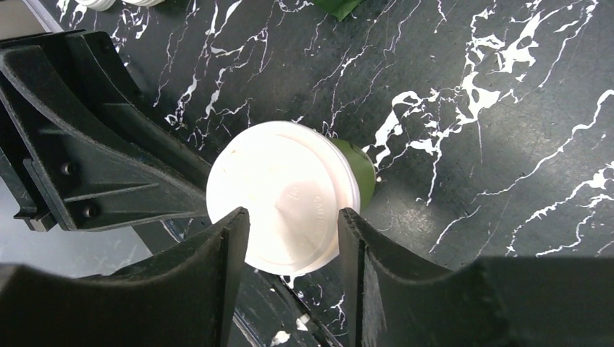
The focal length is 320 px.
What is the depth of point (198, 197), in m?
0.186
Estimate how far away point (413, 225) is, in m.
0.257
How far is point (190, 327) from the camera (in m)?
0.074
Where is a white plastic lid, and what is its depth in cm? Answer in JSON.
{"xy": [280, 175], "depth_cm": 16.9}
